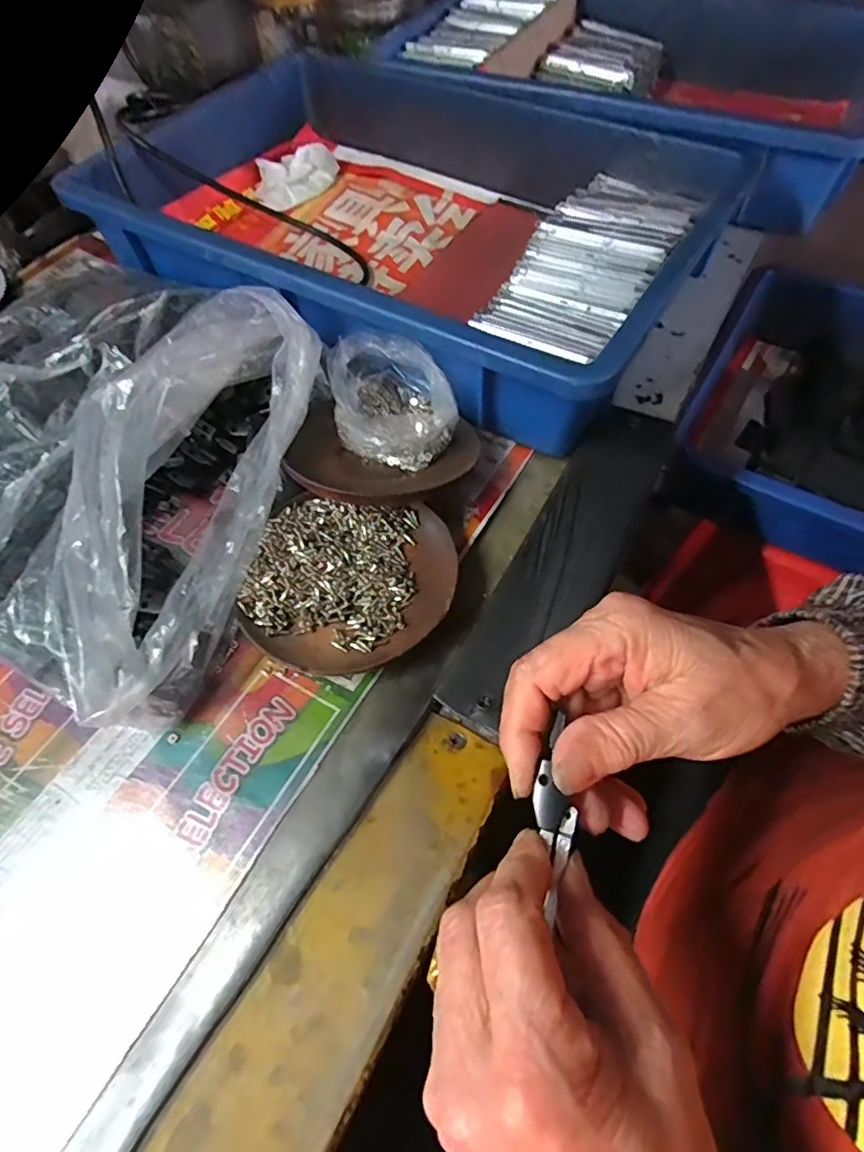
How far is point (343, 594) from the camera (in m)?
0.290
